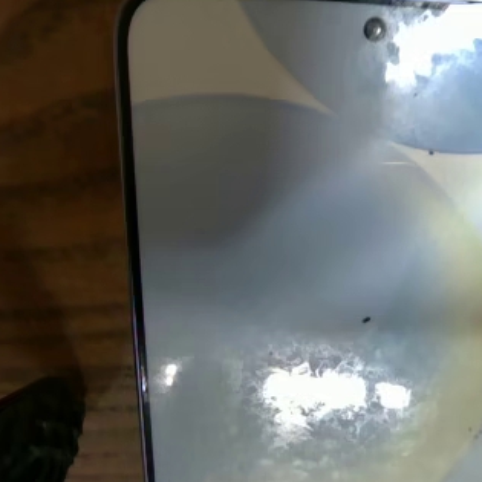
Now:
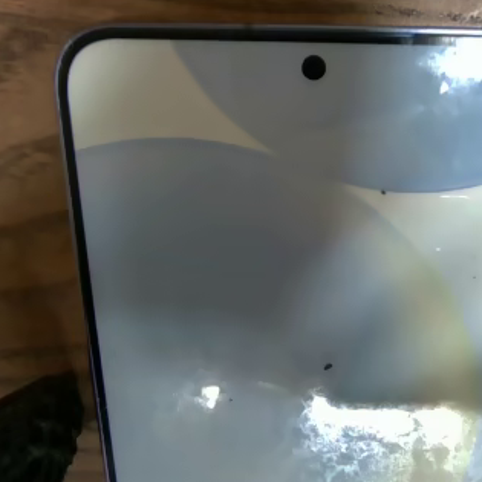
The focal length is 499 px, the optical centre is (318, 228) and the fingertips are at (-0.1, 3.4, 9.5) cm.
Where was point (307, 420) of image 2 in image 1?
[343, 372]
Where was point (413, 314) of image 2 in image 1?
[449, 269]
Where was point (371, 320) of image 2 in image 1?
[410, 274]
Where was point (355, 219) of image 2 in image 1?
[404, 178]
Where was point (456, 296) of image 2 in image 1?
out of view
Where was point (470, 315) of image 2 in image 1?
out of view
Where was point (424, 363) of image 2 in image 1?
[454, 317]
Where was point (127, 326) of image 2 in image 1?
[173, 284]
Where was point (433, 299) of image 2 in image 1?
[469, 254]
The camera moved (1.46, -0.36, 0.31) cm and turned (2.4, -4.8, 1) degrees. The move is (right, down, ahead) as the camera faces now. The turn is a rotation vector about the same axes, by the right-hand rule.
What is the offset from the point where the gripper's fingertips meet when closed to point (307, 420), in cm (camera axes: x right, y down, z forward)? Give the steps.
Same point in image 1: (343, 372)
Lens distortion: small
Corrected for the turn = (343, 372) rotated by (-2.4, 4.8, -1) degrees = (389, 395)
Shift in x = 389 - 307 = 82 px
Pixels from centre = 389 - 318 = 71 px
Depth = (focal length * move right - pixels from centre * move ahead) / shift = (499 * 1.46 - 71 * 0.31) / 82 = (728.54 - 22.01) / 82 = 706.53 / 82 = 8.6 cm
Right of the camera = (x - centre x) * depth / focal length = (307 - 318) * 8.6 / 499 = -0.2 cm
Down from the camera = (y - centre y) * depth / focal length = (420 - 228) * 8.6 / 499 = 3.3 cm
Offset = (right, down, depth) - fingertips = (-0.2, 3.3, 8.6) - (-0.1, 3.4, 9.5) = (-0.1, -0.1, -0.9) cm
Between the fingers? yes
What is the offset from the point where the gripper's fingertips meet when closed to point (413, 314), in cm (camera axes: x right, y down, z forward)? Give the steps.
Same point in image 1: (449, 269)
Lens distortion: small
Corrected for the turn = (449, 269) rotated by (-2.4, 4.8, -1) degrees = (496, 289)
Shift in x = 496 - 413 = 83 px
Pixels from centre = 496 - 318 = 178 px
Depth = (focal length * move right - pixels from centre * move ahead) / shift = (499 * 1.46 - 178 * 0.31) / 83 = (728.54 - 55.18) / 83 = 673.36 / 83 = 8.1 cm
Right of the camera = (x - centre x) * depth / focal length = (413 - 318) * 8.1 / 499 = 1.5 cm
Down from the camera = (y - centre y) * depth / focal length = (314 - 228) * 8.1 / 499 = 1.4 cm
Offset = (right, down, depth) - fingertips = (1.5, 1.4, 8.1) - (-0.1, 3.4, 9.5) = (1.6, -2.0, -1.4) cm
Between the fingers? no
